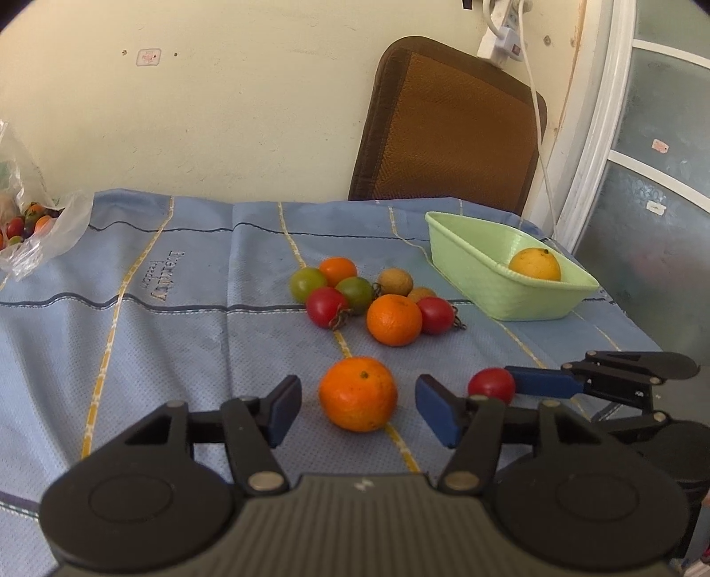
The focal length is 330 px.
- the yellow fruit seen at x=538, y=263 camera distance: 313 millimeters
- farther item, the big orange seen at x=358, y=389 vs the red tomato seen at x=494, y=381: the red tomato
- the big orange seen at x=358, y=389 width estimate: 34 millimeters
